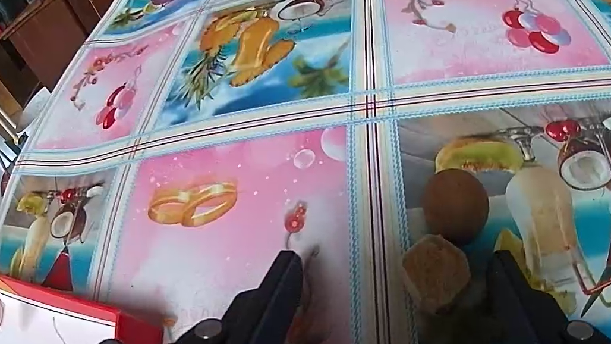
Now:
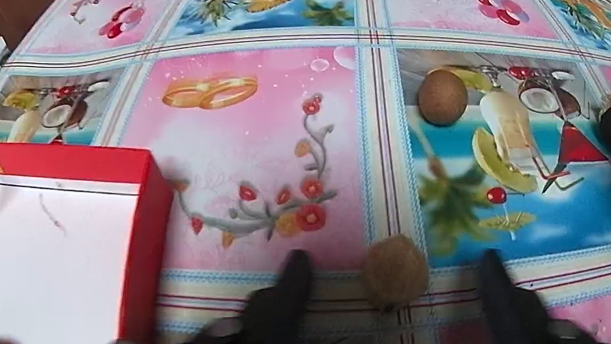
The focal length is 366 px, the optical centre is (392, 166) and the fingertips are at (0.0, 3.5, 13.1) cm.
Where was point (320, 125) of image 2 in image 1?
[304, 247]
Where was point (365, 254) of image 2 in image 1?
out of view
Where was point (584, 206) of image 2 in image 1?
out of view
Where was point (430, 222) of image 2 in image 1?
out of view
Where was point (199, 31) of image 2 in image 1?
[182, 119]
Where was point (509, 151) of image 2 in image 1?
[542, 260]
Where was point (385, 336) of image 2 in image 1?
out of view
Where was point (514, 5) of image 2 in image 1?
[551, 22]
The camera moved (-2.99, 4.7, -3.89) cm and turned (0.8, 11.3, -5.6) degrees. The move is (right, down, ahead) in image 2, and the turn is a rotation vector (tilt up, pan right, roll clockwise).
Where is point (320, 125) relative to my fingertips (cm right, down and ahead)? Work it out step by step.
In image 1: (304, 247)
Lens distortion: small
With the camera's turn undone = (304, 247) rotated by (-0.8, -11.3, 5.6) degrees = (214, 245)
Disparity in y = 245 − 125 = 120 px
Pixels from centre = 245 − 166 = 79 px
Depth = (focal length × move down − pixels from centre × move ahead) ÷ disparity = (366 × 4.7 − 79 × (-3.89)) ÷ 120 = (1720.2 − (-307.31)) ÷ 120 = 2027.51 ÷ 120 = 16.9 cm
Right of the camera = (x − centre x) × depth ÷ focal length = (320 − 392) × 16.9 ÷ 366 = -3.3 cm
Down from the camera = (y − centre y) × depth ÷ focal length = (125 − 166) × 16.9 ÷ 366 = -1.9 cm
From the fingertips = (right, down, depth) − fingertips = (-3.3, -1.9, 16.9) − (0.0, 3.5, 13.1) = (-3.3, -5.4, 3.8) cm
Is that point where the fingertips would close? no
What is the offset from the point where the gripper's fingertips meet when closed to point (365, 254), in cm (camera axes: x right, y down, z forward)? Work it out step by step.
In image 1: out of view, so can't triangulate
Depth by eye ≈ 13.2 cm
Right of the camera = (x − centre x) × depth ÷ focal length = (365 − 392) × 13.2 ÷ 366 = -1.0 cm
Down from the camera = (y − centre y) × depth ÷ focal length = (254 − 166) × 13.2 ÷ 366 = 3.2 cm
From the fingertips = (right, down, depth) − fingertips = (-1.0, 3.2, 13.2) − (0.0, 3.5, 13.1) = (-1.0, -0.3, 0.1) cm
Is that point where the fingertips would close? yes
